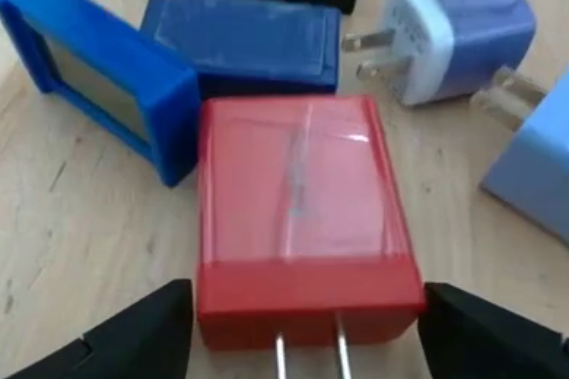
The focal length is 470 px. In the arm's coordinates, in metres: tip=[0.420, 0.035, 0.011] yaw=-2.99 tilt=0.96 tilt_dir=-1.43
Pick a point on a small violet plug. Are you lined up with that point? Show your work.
Small violet plug: at (447, 40)
Spot straight below the gripper: (303, 297)
Offset right in the picture ≈ 0.040 m
Offset up in the picture ≈ 0.066 m
Picture right, in the arm's axes = (cos(yaw), sin(yaw)) = (cos(-2.99), sin(-2.99)) = (-0.989, -0.151)
Picture up, in the arm's axes = (-sin(yaw), cos(yaw)) = (0.151, -0.989)
Move = offset right × picture right + offset up × picture up = 0.040 × (-0.989, -0.151) + 0.066 × (0.151, -0.989) = (-0.030, -0.071) m
New position = tip + move = (0.420, 0.035) + (-0.030, -0.071) = (0.390, -0.036) m
Distance to move = √((-0.030)² + (-0.071)²) = 0.077 m
Lined up (within 0.02 m)? 0.077 ≥ 0.02, so no
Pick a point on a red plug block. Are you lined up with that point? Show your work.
Red plug block: at (308, 222)
Spot straight below the gripper: (303, 297)
Offset right in the picture ≈ -0.001 m
Offset up in the picture ≈ 0.008 m
Picture right, in the arm's axes = (cos(yaw), sin(yaw)) = (cos(-2.99), sin(-2.99)) = (-0.989, -0.151)
Picture up, in the arm's axes = (-sin(yaw), cos(yaw)) = (0.151, -0.989)
Move = offset right × picture right + offset up × picture up = -0.001 × (-0.989, -0.151) + 0.008 × (0.151, -0.989) = (0.002, -0.008) m
New position = tip + move = (0.420, 0.035) + (0.002, -0.008) = (0.422, 0.027) m
Distance to move = √(0.002² + (-0.008)²) = 0.008 m
Lined up (within 0.02 m)? 0.008 < 0.02, so yes
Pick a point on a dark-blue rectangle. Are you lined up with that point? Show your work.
Dark-blue rectangle: at (244, 40)
Spot straight below the gripper: (303, 297)
Offset right in the picture ≈ -0.015 m
Offset up in the picture ≈ 0.076 m
Picture right, in the arm's axes = (cos(yaw), sin(yaw)) = (cos(-2.99), sin(-2.99)) = (-0.989, -0.151)
Picture up, in the arm's axes = (-sin(yaw), cos(yaw)) = (0.151, -0.989)
Move = offset right × picture right + offset up × picture up = -0.015 × (-0.989, -0.151) + 0.076 × (0.151, -0.989) = (0.026, -0.073) m
New position = tip + move = (0.420, 0.035) + (0.026, -0.073) = (0.446, -0.038) m
Distance to move = √(0.026² + (-0.073)²) = 0.077 m
Lined up (within 0.02 m)? 0.077 ≥ 0.02, so no
